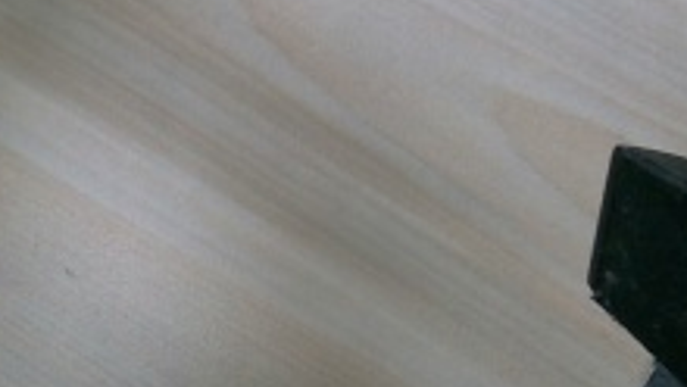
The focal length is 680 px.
I'd like to know how much farther the spot at pixel (301, 185) is than the spot at pixel (672, 204) from where the camera is. In m, please. Number only.
0.069
Could you tell me how far apart the spot at pixel (167, 229) and the spot at pixel (270, 360) really are? In m, please. Number only.
0.038
Could you estimate how far the spot at pixel (416, 248) is from the camera? In m, please. Number only.
0.161
Give me the depth of the spot at pixel (167, 229). In m, please. Number only.
0.155
How far into the scene is the spot at pixel (544, 26), counting from the camera? In m, please. Number only.
0.158
What's the camera depth reading for the spot at pixel (270, 360)? In m, please. Number only.
0.160
How far into the scene is the spot at pixel (604, 79), counting from the camera? In m, please. Number only.
0.160
